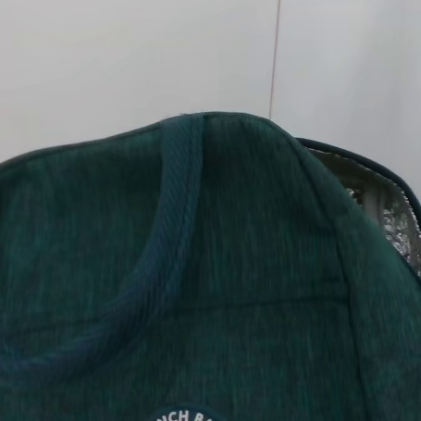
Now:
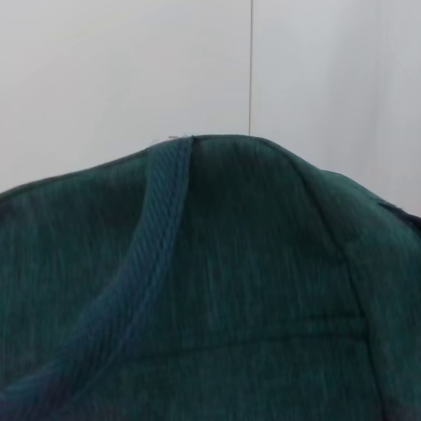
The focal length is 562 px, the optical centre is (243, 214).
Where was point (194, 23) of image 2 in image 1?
[221, 25]
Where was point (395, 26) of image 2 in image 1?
[418, 37]
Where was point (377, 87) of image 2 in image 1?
[396, 96]
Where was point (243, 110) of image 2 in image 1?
[263, 110]
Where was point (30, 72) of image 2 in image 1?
[66, 63]
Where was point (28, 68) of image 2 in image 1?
[65, 59]
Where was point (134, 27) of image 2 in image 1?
[165, 26]
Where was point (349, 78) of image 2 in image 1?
[368, 85]
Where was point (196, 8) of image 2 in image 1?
[224, 11]
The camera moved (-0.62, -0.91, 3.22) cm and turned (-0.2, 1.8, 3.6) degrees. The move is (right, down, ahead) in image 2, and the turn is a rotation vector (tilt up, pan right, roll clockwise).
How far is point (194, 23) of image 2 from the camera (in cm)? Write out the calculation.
In image 1: (221, 25)
Lens distortion: small
Corrected for the turn = (221, 25) rotated by (0.2, -1.8, -3.6) degrees = (191, 25)
Disparity in x = 191 - 194 = -3 px, too small to triangulate
Depth by eye: about 59.7 cm
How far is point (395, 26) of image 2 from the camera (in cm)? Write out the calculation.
In image 1: (418, 37)
Lens distortion: small
Corrected for the turn = (418, 37) rotated by (0.2, -1.8, -3.6) degrees = (388, 26)
Disparity in x = 388 - 395 = -7 px, too small to triangulate
Depth by eye: about 101.3 cm
